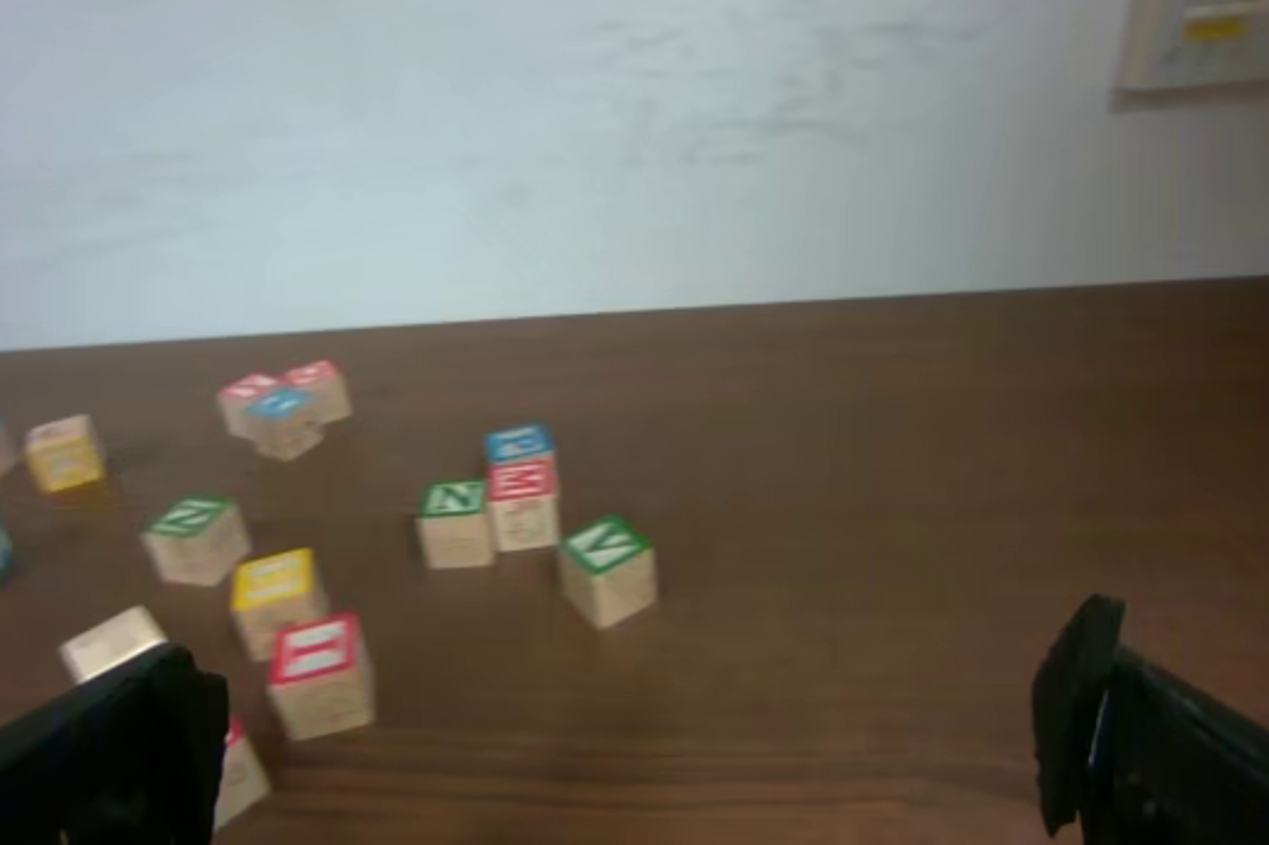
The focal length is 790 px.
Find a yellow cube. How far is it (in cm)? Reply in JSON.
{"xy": [64, 451], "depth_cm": 46.1}
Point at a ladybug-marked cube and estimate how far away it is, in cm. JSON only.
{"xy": [322, 683], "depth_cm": 28.6}
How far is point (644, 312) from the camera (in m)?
0.62
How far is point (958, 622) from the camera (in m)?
0.32
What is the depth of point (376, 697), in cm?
31.2
